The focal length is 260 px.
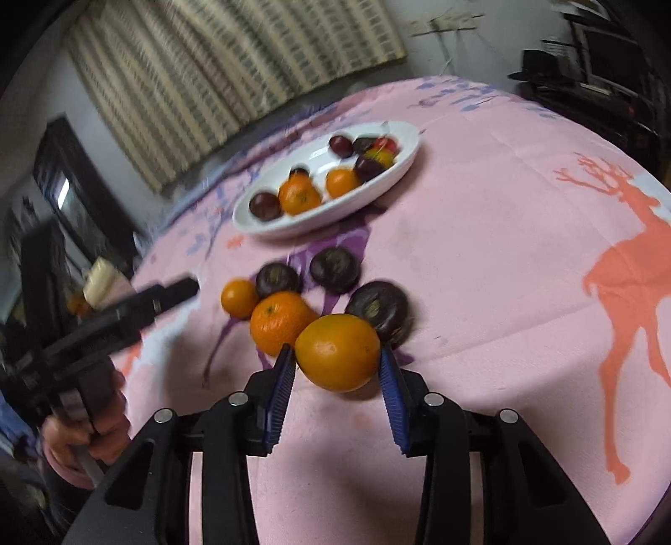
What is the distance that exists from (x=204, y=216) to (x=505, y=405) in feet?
1.957

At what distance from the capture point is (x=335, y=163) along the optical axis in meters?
0.354

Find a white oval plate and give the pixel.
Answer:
[252, 222]

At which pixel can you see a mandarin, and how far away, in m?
(281, 323), 0.152 m

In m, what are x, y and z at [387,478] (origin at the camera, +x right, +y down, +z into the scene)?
(0.024, 0.090, 0.095)

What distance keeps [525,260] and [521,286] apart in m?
0.021

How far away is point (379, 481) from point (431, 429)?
55mm

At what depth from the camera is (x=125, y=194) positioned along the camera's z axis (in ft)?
3.865

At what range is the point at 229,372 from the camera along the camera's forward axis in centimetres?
18.7

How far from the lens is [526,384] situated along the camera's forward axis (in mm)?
91

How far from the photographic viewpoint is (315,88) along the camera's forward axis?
2.706ft

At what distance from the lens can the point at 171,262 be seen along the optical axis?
1.400ft

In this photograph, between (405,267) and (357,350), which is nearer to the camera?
(357,350)

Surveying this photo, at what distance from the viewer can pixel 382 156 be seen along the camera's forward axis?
227 mm

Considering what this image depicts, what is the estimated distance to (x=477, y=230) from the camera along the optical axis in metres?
0.165

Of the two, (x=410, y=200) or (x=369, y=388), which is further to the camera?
(x=410, y=200)

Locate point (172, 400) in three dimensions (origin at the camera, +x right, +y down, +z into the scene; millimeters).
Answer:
(-156, 109, 192)

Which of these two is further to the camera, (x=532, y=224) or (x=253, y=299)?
(x=253, y=299)

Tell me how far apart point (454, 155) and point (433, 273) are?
0.169 m
